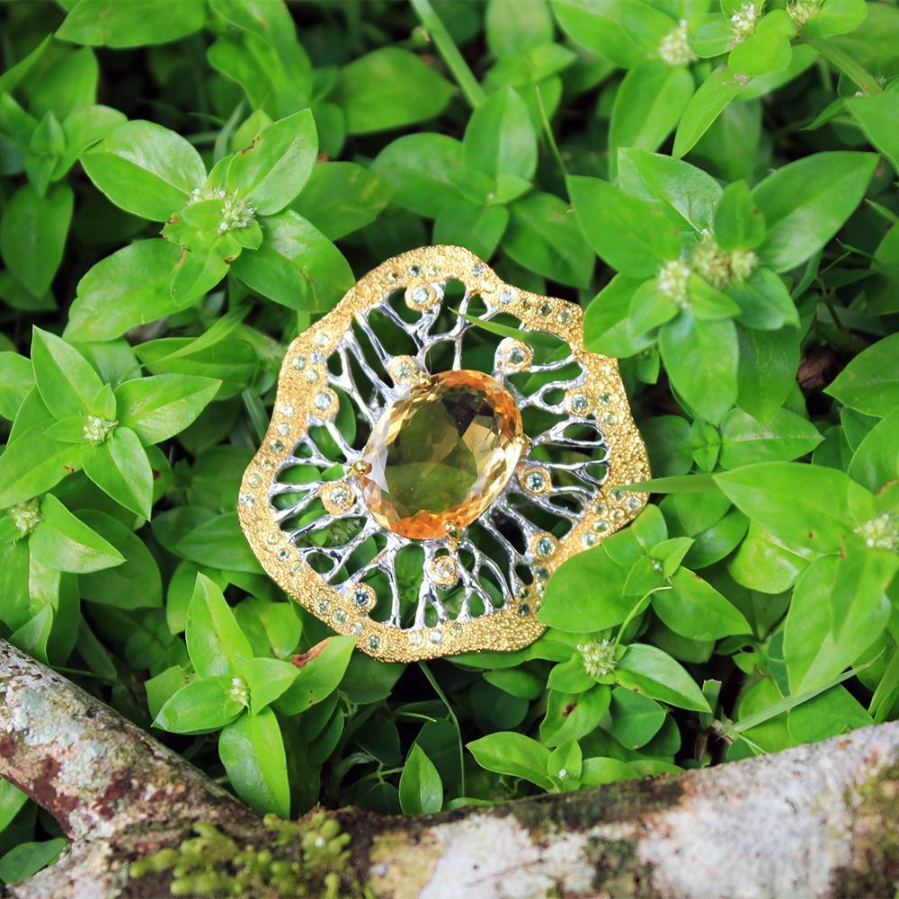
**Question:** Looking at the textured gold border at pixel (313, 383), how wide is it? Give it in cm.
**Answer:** approx. 5.3 cm

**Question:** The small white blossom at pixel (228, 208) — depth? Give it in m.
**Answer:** approx. 0.202 m

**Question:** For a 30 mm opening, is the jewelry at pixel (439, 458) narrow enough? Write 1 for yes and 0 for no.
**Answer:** 0

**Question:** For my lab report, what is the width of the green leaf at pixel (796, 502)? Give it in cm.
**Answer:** approx. 0.9 cm

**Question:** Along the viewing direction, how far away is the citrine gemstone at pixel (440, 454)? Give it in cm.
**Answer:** approx. 19.6 cm

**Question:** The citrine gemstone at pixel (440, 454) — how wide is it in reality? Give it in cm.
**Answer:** approx. 1.8 cm

